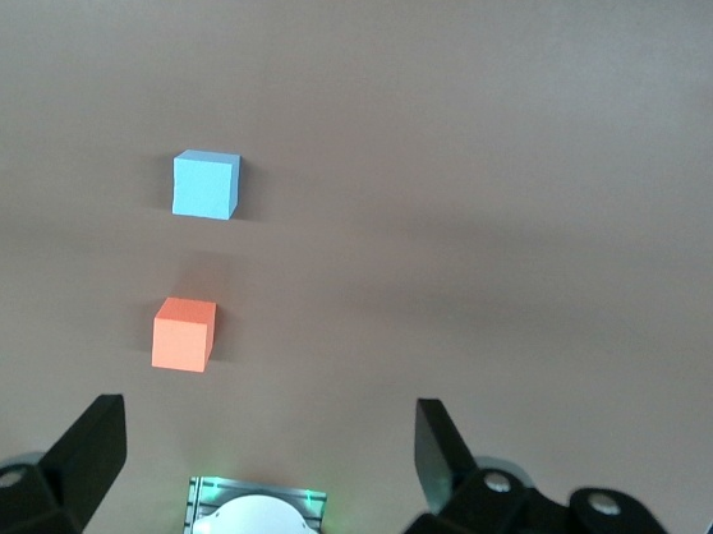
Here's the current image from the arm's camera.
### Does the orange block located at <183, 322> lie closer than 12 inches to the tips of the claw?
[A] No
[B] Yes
[A] No

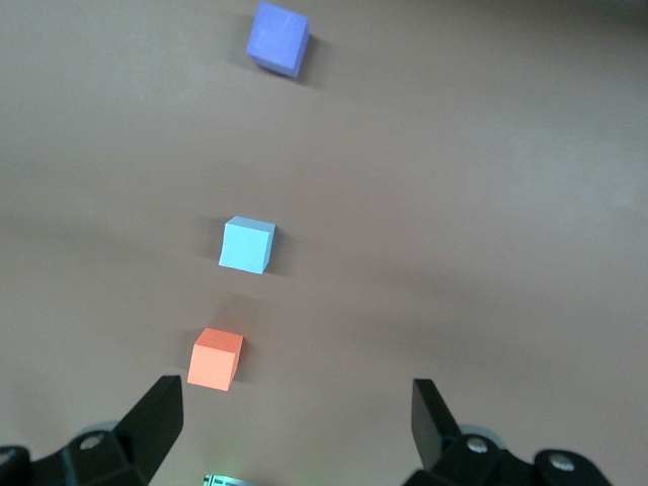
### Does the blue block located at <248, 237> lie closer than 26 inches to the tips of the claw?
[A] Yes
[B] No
[A] Yes

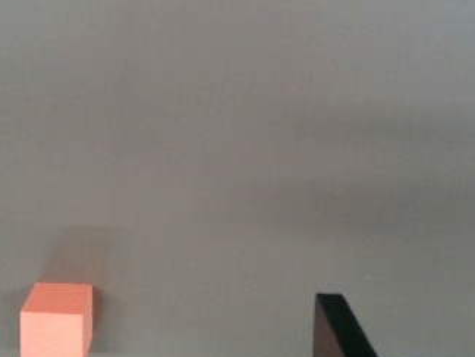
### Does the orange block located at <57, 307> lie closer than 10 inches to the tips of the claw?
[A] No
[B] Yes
[A] No

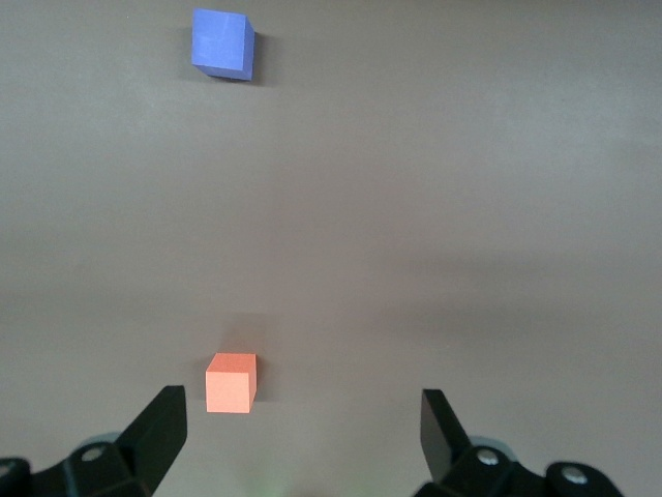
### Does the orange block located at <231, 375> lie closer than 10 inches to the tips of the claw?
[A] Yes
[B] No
[B] No

